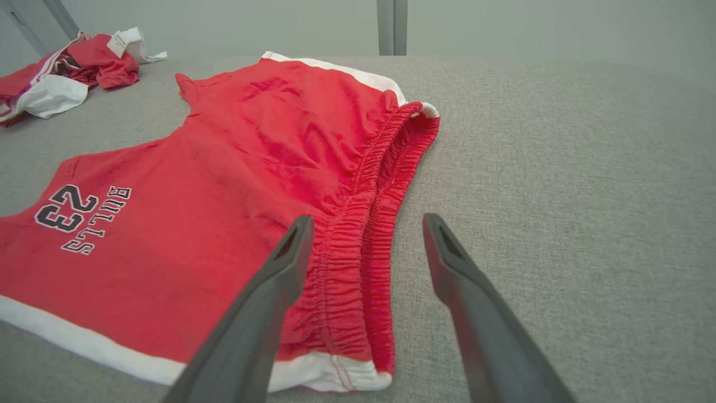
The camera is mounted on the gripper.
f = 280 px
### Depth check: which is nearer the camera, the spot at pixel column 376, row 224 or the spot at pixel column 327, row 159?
The spot at pixel column 376, row 224

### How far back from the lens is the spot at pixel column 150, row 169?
21.6 centimetres

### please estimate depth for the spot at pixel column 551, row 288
13.8 centimetres

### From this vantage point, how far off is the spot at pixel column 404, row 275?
15.0 centimetres

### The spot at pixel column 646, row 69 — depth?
31.2 centimetres

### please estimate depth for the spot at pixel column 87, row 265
17.3 centimetres

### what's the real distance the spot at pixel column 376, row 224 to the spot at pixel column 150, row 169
19.1 centimetres

